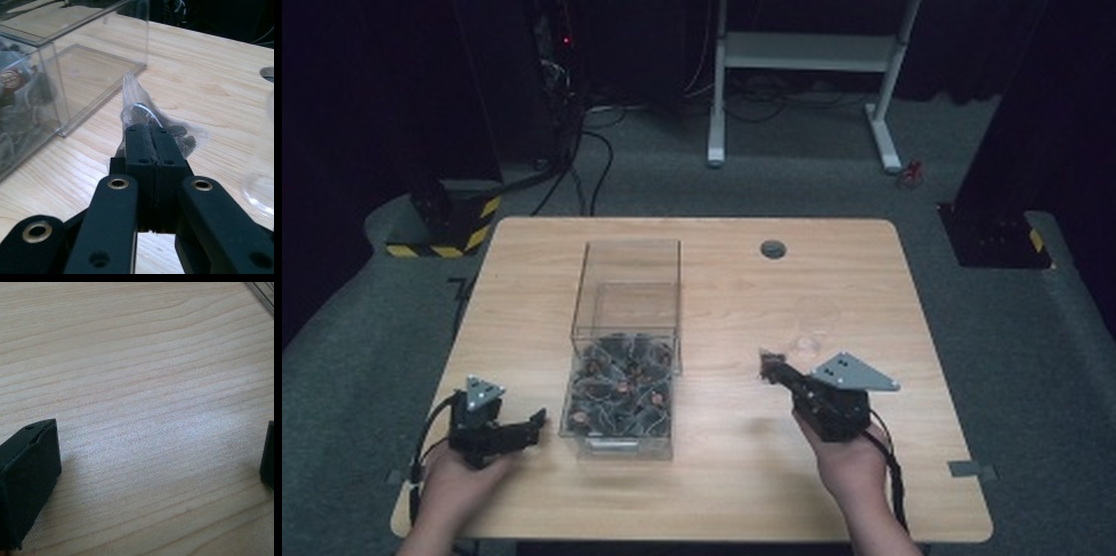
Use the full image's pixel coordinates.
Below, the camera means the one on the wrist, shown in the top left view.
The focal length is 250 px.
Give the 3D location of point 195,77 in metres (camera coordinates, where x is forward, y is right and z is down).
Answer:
(0.367, 0.086, -0.088)

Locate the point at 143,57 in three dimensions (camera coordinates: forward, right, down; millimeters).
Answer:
(364, 9, -116)

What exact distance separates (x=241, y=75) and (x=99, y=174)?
0.26m

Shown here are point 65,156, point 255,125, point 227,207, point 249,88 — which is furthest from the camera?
point 249,88

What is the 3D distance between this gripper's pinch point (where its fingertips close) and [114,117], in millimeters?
195

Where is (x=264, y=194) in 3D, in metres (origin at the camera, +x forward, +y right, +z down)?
(0.203, 0.102, 0.046)

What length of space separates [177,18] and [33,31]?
4.991 ft

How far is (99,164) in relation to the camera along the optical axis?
0.823 ft

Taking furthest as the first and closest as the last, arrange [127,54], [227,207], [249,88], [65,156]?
[249,88] → [127,54] → [65,156] → [227,207]

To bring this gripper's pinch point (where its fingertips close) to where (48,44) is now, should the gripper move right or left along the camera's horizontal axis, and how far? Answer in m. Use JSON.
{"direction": "left", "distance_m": 0.079}

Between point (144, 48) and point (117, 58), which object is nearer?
point (117, 58)

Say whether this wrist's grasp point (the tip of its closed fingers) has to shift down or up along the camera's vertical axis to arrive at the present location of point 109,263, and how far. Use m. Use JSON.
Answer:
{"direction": "down", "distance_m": 0.018}

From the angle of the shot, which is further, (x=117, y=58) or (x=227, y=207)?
(x=117, y=58)

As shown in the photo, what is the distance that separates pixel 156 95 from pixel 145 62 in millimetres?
73

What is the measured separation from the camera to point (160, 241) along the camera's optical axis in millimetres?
197

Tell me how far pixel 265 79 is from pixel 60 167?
33.2 centimetres

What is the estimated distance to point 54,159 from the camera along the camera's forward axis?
25.5 centimetres

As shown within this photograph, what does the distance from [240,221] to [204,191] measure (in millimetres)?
14

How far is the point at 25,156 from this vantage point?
247 millimetres

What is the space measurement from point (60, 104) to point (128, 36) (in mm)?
129

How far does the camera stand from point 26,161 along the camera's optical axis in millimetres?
252

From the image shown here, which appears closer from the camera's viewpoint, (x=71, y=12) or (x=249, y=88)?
(x=249, y=88)

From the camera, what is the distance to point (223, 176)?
243 millimetres

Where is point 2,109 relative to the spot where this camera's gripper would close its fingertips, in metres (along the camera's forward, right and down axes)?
(0.093, -0.118, -0.029)

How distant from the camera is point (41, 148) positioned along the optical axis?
26.4 centimetres

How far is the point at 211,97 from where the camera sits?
1.092 feet

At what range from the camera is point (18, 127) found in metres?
0.23
